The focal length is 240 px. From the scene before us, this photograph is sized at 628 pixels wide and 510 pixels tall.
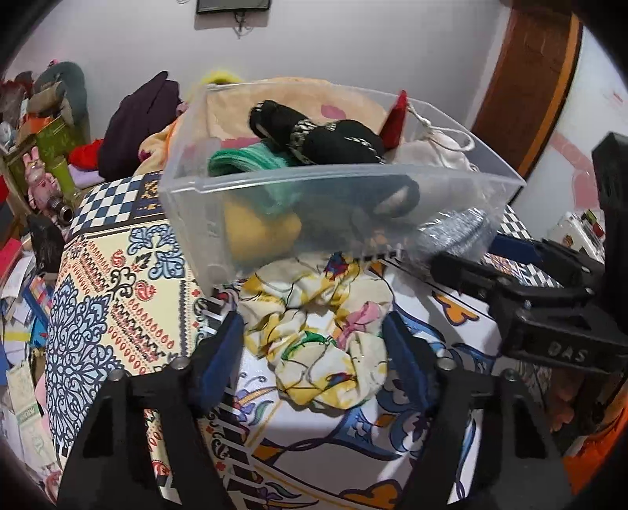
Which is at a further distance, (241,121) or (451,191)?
(241,121)

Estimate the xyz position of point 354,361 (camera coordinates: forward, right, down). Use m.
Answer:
(0.102, 0.018, 0.049)

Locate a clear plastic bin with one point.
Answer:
(314,184)

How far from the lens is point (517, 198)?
3.288ft

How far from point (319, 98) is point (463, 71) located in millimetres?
2170

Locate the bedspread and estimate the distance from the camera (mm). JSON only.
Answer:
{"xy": [118, 275], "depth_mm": 126}

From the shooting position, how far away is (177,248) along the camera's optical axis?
5.82 inches

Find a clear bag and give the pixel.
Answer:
[455,232]

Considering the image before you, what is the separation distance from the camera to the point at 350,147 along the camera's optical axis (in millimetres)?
121

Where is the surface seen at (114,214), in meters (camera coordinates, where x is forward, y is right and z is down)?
(0.158, -0.179, -0.035)

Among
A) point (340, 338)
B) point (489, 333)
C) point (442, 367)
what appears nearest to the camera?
point (442, 367)

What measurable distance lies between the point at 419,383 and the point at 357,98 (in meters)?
0.25

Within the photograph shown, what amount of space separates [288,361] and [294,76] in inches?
62.42

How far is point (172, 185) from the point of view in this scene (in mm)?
71

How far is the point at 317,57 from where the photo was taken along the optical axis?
1121mm

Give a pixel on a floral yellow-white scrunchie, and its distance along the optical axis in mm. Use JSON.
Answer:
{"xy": [318, 334], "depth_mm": 112}

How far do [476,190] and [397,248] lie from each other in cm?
7.1

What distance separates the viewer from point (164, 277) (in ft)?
0.44

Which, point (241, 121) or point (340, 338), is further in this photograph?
point (241, 121)

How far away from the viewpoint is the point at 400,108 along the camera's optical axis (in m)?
0.14

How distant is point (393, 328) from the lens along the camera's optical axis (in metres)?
0.10
